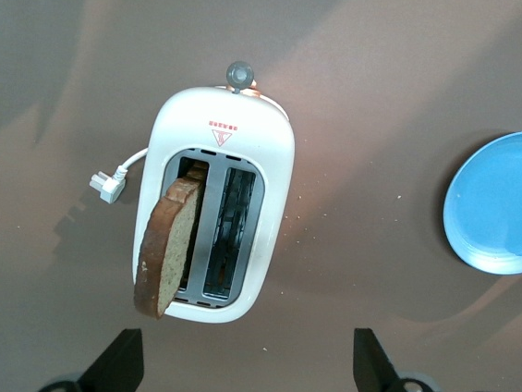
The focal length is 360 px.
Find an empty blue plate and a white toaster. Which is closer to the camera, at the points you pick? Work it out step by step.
Empty blue plate: at (514, 202), depth ≈ 48.9 cm
White toaster: at (273, 160), depth ≈ 30.6 cm
Comparison: 30.6 < 48.9
Closer to the camera: white toaster
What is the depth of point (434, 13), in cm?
42.6
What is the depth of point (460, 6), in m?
0.425
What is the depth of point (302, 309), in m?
0.533
